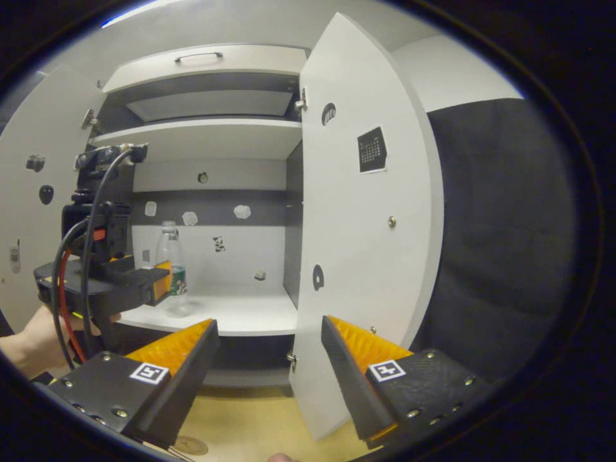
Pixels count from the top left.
How much distance separates the camera from pixel (x=439, y=182) in m? Round it. Leave out the unit.

0.11

Check whether the bottle at (x=170, y=241) lies at a greater depth than pixel (x=258, y=305). Reply YES or NO.

NO

Relative to pixel (x=317, y=274), how far back does pixel (x=208, y=225) sit in m? Round it. Leave out the unit.

0.25

Is the camera closer to pixel (x=282, y=382) than to pixel (x=357, y=196)? Reply YES or NO.

NO

Please tell me the depth of pixel (x=396, y=200) as seen from the camera. [m] Round it. Leave out the unit.

0.14

Between pixel (x=439, y=182) and the bottle at (x=170, y=241), how far is it in m? Round it. Leave out the unit.

0.46

Next, the distance between pixel (x=317, y=274) and pixel (x=282, y=382). [m] Round it. Leave out the unit.

0.42

